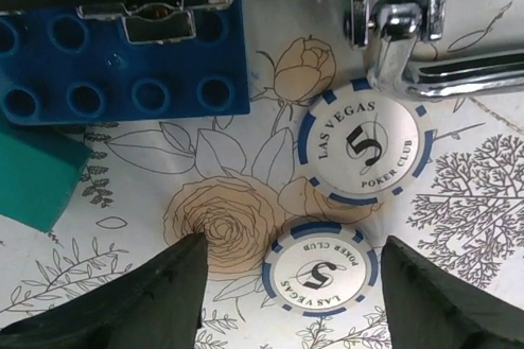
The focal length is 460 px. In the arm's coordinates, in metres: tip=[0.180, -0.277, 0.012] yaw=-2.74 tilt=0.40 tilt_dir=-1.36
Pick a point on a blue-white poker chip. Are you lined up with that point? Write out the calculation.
Blue-white poker chip: at (319, 268)
Spot straight below the gripper: (291, 241)
Error right in the image ≈ 0.010 m
Error up in the image ≈ -0.013 m
Image right, in the arm's axes = (cos(yaw), sin(yaw)) = (cos(-2.74), sin(-2.74)) = (-0.920, -0.391)
Image up, in the arm's axes = (-sin(yaw), cos(yaw)) = (0.391, -0.920)
Move = error right × image right + error up × image up = 0.010 × (-0.920, -0.391) + (-0.013) × (0.391, -0.920) = (-0.014, 0.008) m
Target = tip + move = (0.180, -0.277) + (-0.014, 0.008) = (0.166, -0.269) m
Distance to move = √((-0.014)² + 0.008²) = 0.016 m
Lined up (within 0.02 m)? 0.016 < 0.02, so yes
